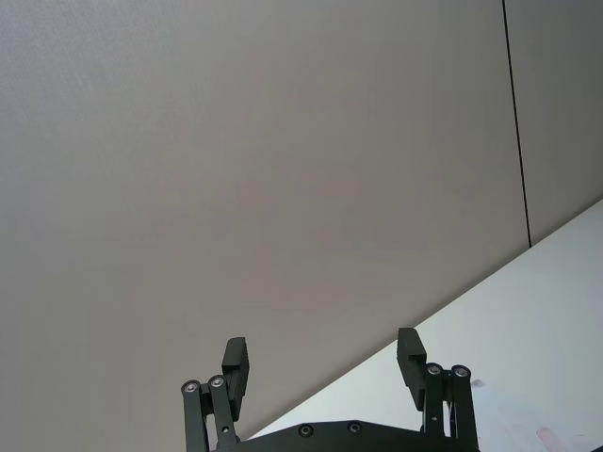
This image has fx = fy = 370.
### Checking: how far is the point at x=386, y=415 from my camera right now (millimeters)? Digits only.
337

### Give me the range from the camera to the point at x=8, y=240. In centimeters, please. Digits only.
25.6

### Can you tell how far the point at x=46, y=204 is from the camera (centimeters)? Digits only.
26.4

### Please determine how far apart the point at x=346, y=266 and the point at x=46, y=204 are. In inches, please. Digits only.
10.7

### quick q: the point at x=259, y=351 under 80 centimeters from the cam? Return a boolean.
True

